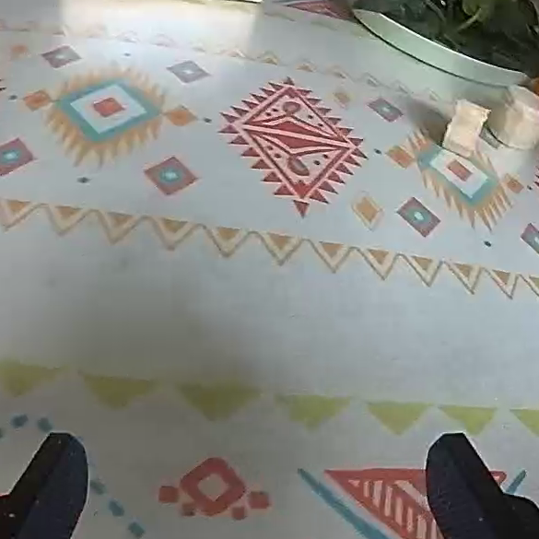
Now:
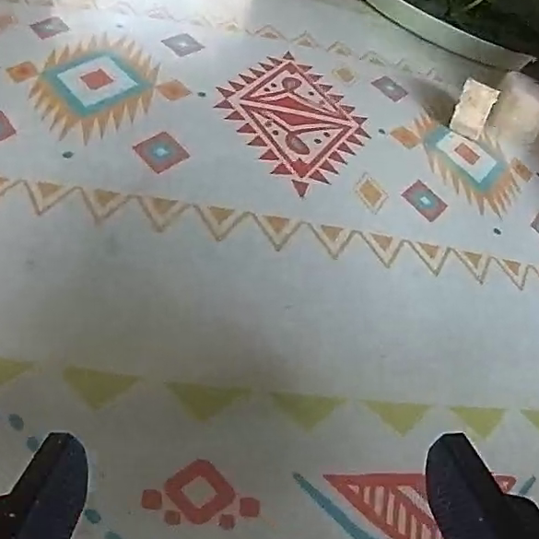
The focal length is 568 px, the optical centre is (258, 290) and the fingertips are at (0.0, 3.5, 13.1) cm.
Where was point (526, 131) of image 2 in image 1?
[518, 145]
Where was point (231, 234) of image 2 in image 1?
[238, 251]
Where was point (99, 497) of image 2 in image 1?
[121, 492]
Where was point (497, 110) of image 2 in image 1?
[488, 126]
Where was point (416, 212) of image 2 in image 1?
[411, 227]
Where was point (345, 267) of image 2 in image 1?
[344, 280]
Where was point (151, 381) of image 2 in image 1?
[166, 386]
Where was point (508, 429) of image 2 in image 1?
[498, 427]
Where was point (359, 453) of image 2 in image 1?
[359, 450]
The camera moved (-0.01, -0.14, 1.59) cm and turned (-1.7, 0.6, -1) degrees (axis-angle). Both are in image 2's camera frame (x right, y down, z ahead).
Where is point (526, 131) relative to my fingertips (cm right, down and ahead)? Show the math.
Same point in image 1: (518, 145)
Lens distortion: too large to triangulate
Estimated depth ≈ 28.8 cm
Right of the camera ≈ 15.3 cm
Down from the camera ≈ -9.1 cm
From the fingertips = (right, down, depth) - fingertips = (15.3, -9.1, 28.8) - (0.0, 3.5, 13.1) = (15.3, -12.6, 15.7) cm
Is that point where the fingertips would close? no
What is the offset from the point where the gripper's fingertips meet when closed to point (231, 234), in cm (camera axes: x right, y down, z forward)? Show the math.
Same point in image 1: (238, 251)
Lens distortion: small
Corrected for the turn = (238, 251) rotated by (1.7, -0.6, 1) degrees = (233, 234)
Shift in x = 233 - 231 = 2 px, too small to triangulate
Estimated depth ≈ 19.7 cm
Right of the camera = (x - centre x) × depth / focal length = (231 - 258) × 19.7 / 568 = -0.9 cm
Down from the camera = (y - centre y) × depth / focal length = (234 - 290) × 19.7 / 568 = -1.9 cm
From the fingertips = (right, down, depth) - fingertips = (-0.9, -1.9, 19.7) - (0.0, 3.5, 13.1) = (-0.9, -5.4, 6.6) cm
Is that point where the fingertips would close? no
